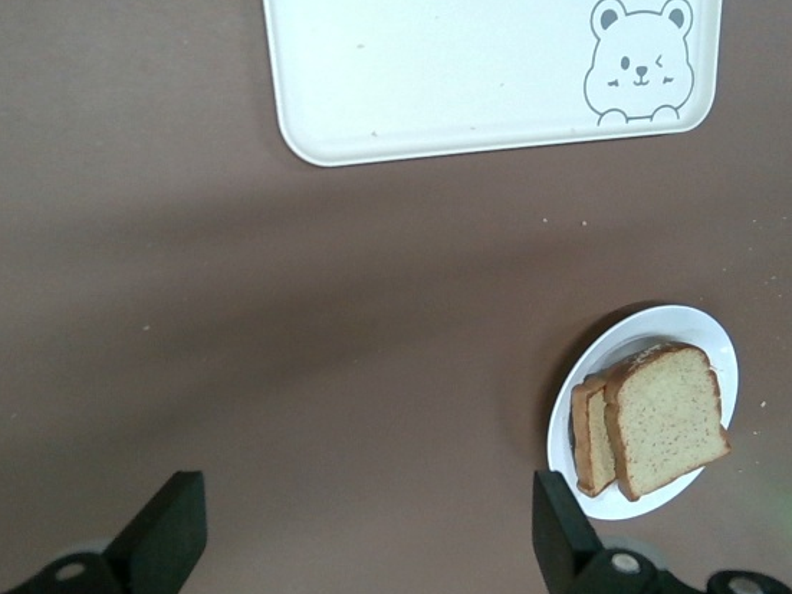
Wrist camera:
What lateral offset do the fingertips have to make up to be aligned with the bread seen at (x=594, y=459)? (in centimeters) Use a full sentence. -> The lateral move that lines the hand up with the bread seen at (x=594, y=459) is 18 cm right.
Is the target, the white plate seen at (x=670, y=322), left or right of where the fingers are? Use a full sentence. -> Relative to the gripper, the white plate seen at (x=670, y=322) is on the right.
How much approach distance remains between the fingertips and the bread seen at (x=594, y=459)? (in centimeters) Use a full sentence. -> Moving straight along its axis, the tool tip reaches the level of the bread seen at (x=594, y=459) after 34 cm.
